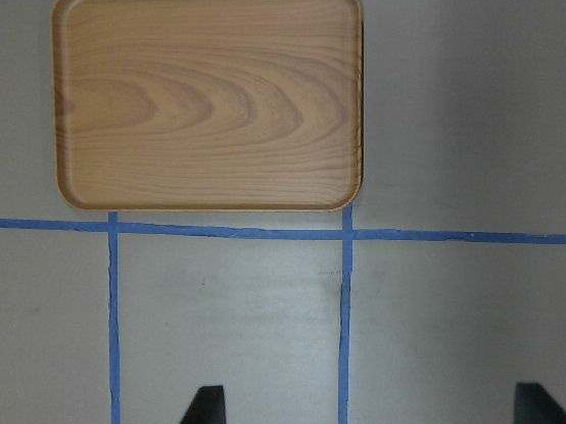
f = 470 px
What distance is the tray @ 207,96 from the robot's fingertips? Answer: The tray @ 207,96 is located 0.386 meters from the end effector's fingertips.
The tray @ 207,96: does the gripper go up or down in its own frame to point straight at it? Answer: To aim directly at the tray @ 207,96, the end effector must shift, in its own frame, up.
